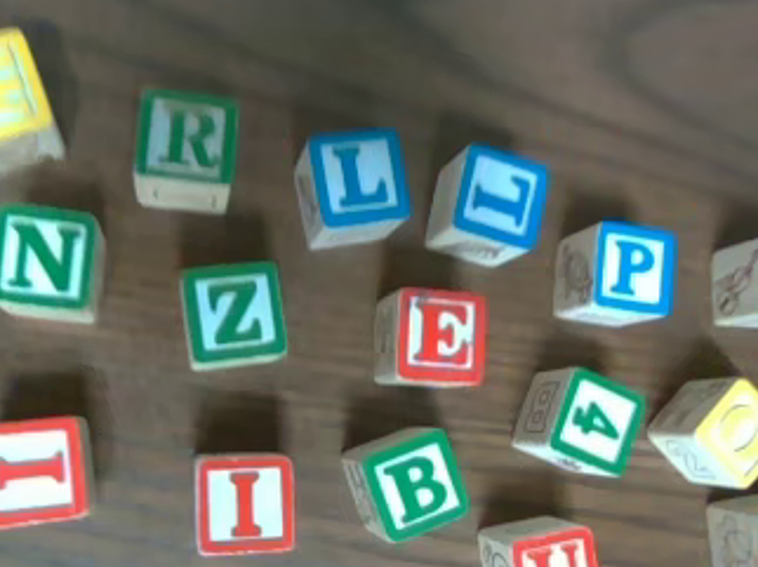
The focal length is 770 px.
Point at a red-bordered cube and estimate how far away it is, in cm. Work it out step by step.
Location: (243, 483)
Endpoints: (243, 455), (247, 553)
Size in the image = √((247 - 243)² + (553 - 455)²) = 98 px
Actual size ≈ 3.1 cm
Distance = focal length · actual size / size in the image = 770 · 3.1 / 98 = 24.4 cm
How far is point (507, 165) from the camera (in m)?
0.258
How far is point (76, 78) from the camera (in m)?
0.260
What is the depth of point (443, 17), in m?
0.287
